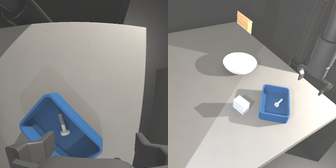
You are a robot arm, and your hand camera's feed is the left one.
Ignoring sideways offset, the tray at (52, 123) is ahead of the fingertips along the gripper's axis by 14.8 centimetres.
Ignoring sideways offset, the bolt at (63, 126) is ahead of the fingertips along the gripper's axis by 13.5 centimetres.
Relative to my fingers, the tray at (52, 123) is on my left.
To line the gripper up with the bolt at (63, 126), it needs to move 7.4 centimetres to the left.
